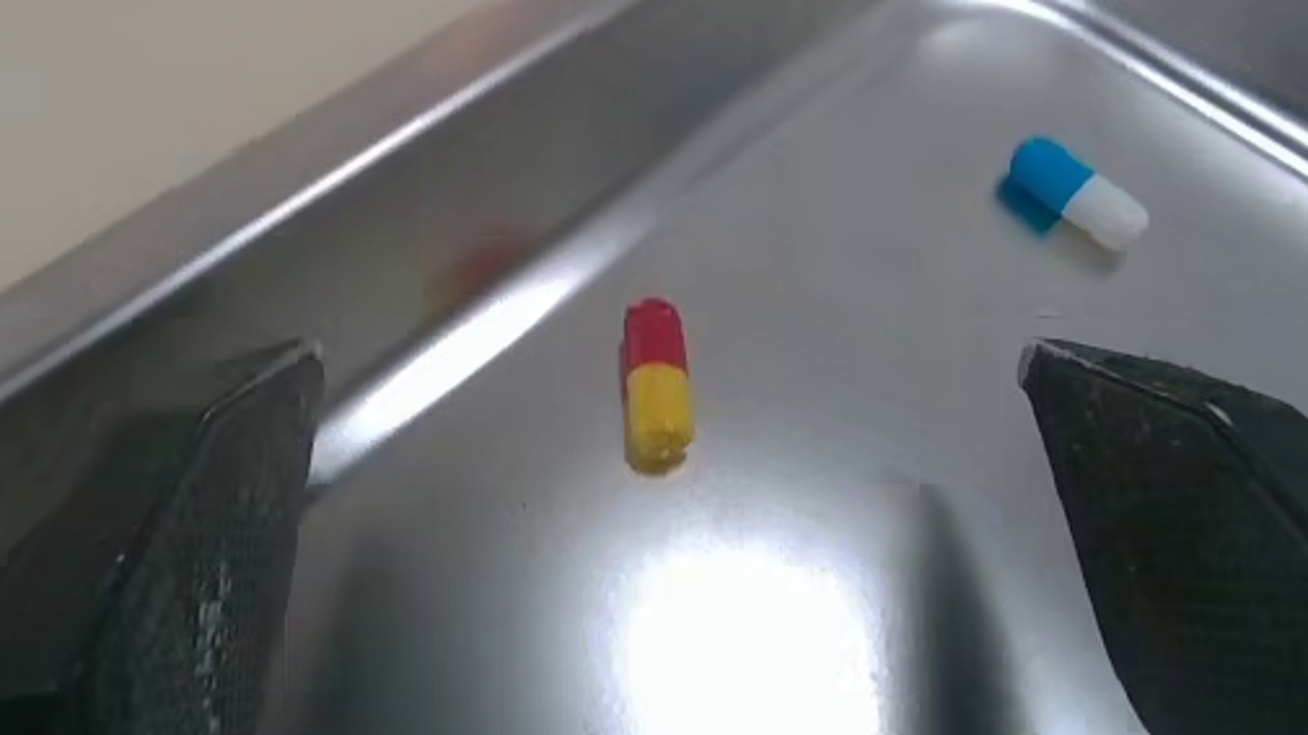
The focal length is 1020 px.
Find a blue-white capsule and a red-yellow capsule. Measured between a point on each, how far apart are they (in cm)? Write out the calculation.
Blue-white capsule: pixel (1045, 172), depth ≈ 14.3 cm
Red-yellow capsule: pixel (654, 342), depth ≈ 12.8 cm
Offset in the image plane ≈ 6.0 cm
Depth offset = 14.3 - 12.8 = 1.5 cm
Total distance = √(offset in the image plane² + depth offset²) = √(6.0² + 1.5²) = 6.2 cm
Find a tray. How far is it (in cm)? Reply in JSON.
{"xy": [804, 663], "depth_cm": 11.3}
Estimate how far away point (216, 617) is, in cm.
7.0
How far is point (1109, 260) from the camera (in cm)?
14.7
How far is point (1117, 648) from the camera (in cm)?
8.5
